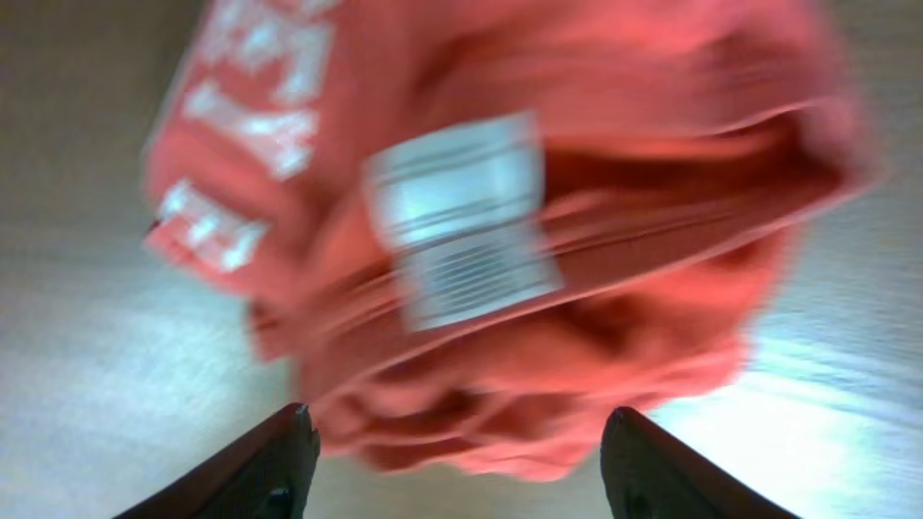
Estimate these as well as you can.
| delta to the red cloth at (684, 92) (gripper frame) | right 75 millimeters, then up 57 millimeters, then forward 92 millimeters |
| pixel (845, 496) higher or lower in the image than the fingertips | lower |
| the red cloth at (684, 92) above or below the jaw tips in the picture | above |
